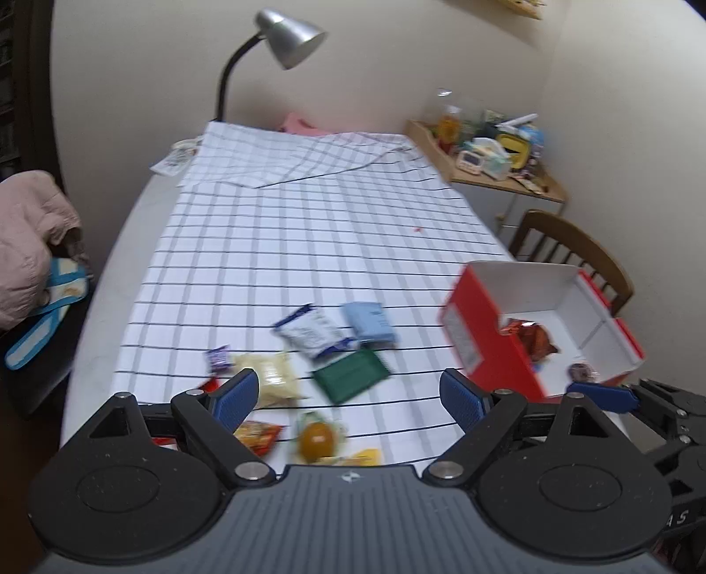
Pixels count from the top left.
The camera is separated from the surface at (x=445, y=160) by 897 millimeters.
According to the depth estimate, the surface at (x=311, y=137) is 892 millimeters from the camera.
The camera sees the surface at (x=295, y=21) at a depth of 570 millimeters.
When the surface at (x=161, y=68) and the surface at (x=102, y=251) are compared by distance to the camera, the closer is the surface at (x=161, y=68).
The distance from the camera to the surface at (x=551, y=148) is 1103 millimeters.
